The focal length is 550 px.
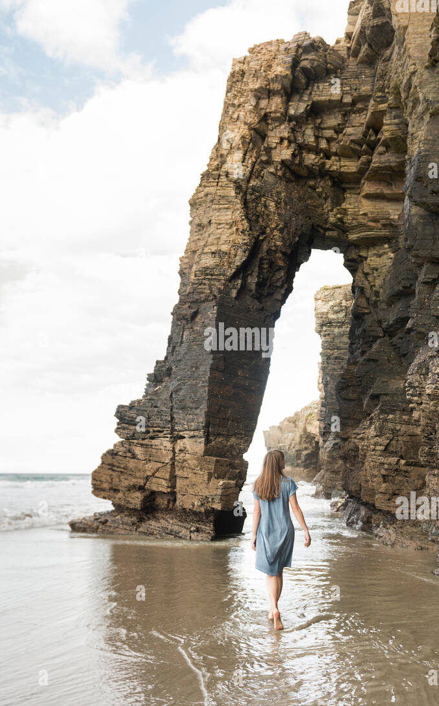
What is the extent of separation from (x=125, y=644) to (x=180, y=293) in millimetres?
14770

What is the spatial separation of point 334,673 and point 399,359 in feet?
43.5

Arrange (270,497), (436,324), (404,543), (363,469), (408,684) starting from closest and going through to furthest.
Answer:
(408,684) < (270,497) < (436,324) < (404,543) < (363,469)

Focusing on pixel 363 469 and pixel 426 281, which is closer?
pixel 426 281

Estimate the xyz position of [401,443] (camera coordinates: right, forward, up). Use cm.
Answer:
(521, 1548, -260)

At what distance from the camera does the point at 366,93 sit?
18.7 m

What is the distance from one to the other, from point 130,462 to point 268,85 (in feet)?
45.0

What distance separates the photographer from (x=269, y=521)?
6595mm

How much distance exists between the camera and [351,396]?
20.7 meters

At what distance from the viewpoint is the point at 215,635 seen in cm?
579

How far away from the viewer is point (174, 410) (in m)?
18.0

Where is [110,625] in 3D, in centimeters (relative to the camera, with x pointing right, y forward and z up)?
(-126, 628, -314)

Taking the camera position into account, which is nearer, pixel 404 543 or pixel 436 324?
pixel 436 324

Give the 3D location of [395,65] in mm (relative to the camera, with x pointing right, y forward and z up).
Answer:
(4904, 15319, 7978)

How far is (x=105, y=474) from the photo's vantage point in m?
18.6

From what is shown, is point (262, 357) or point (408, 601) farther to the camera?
point (262, 357)

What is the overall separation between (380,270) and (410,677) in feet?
52.5

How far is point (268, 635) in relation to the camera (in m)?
5.76

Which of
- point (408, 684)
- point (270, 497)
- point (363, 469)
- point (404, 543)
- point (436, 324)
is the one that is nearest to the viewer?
point (408, 684)

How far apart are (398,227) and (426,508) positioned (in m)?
9.86

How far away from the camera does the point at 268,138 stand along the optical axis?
63.4 ft

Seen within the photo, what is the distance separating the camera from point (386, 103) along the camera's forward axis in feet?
56.9

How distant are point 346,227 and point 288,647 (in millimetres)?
17008
